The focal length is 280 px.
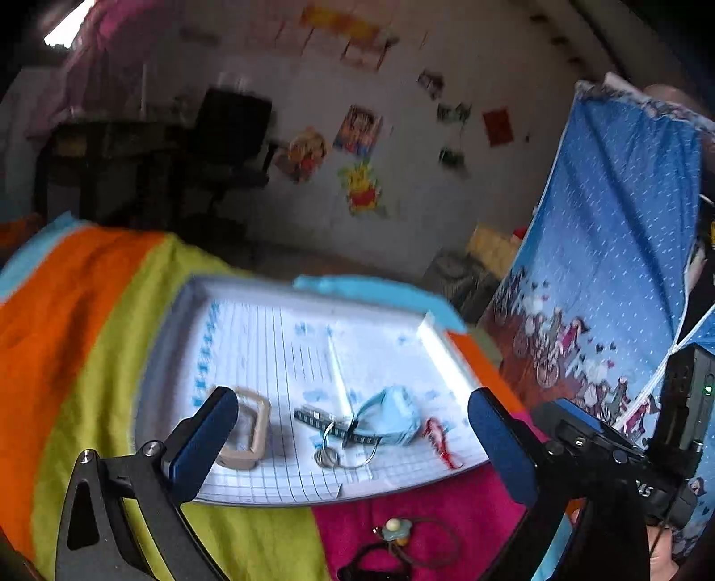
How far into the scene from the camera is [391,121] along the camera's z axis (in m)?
1.634

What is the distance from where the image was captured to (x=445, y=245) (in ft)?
7.665

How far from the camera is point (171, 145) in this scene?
3.236ft

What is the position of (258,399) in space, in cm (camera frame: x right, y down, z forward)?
(-7.5, 6.9, 20.1)

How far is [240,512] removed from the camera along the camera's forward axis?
0.145 m

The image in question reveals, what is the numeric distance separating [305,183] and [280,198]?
20.5 centimetres

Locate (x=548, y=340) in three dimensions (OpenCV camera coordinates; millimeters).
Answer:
(697, 104, 797)

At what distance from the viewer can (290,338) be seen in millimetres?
314

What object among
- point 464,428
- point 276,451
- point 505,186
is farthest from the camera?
point 505,186

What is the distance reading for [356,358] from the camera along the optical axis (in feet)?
1.076

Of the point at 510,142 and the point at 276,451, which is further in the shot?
the point at 510,142

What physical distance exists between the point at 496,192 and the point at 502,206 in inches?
6.66

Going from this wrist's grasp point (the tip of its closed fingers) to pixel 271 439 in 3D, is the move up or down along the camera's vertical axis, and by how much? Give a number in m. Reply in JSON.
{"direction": "down", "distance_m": 0.073}

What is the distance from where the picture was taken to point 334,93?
4.709 ft

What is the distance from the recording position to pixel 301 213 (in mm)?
1898

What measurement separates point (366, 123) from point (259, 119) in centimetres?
74.4

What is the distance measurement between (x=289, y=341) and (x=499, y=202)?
2.617m

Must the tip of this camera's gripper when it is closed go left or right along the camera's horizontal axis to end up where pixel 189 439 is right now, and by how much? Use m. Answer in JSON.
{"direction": "left", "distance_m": 0.051}

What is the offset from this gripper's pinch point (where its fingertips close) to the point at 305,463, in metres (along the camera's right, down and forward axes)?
(-0.039, 0.090, 0.069)

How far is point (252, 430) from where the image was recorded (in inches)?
7.99

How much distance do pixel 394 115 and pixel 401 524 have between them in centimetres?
215.8

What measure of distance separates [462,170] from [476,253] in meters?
1.021

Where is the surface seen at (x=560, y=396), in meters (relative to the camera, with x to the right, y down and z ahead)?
(0.700, 0.287, 0.702)

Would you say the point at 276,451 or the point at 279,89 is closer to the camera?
the point at 276,451

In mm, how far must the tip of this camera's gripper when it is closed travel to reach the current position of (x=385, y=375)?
199

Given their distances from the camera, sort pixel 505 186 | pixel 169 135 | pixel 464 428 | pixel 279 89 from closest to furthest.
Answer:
pixel 464 428 < pixel 169 135 < pixel 279 89 < pixel 505 186

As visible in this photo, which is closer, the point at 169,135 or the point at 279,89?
the point at 169,135
